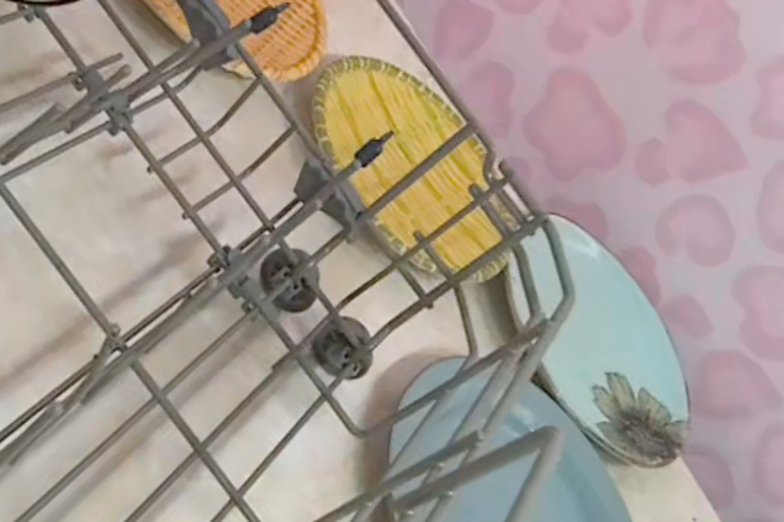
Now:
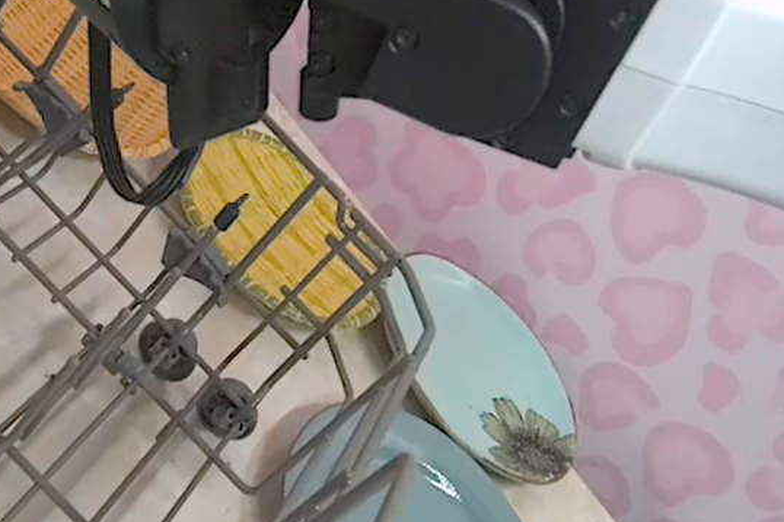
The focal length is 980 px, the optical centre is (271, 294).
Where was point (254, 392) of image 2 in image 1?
[372, 335]
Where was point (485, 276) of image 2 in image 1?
[612, 245]
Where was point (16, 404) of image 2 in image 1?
[141, 315]
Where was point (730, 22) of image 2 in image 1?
moved
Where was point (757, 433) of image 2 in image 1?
out of view
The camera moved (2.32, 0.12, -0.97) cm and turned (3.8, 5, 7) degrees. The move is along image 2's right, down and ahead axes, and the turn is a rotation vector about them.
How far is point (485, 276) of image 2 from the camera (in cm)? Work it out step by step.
In image 1: (612, 245)
Lens distortion: small
With the camera's turn undone = (612, 245) rotated by (-3.8, -5, -7) degrees = (514, 275)
Shift in x = 514 - 485 = 29 px
Pixels from centre = 514 - 271 = 243 px
Depth = (focal length × move right - pixels from centre × move ahead) / shift = (980 × 2.32 - 243 × (-0.97)) / 29 = (2273.6 - (-235.71)) / 29 = 2509.31 / 29 = 86.5 cm
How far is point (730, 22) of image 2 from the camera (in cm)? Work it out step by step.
In image 1: it moved, so can't triangulate
Depth ≈ 22.1 cm
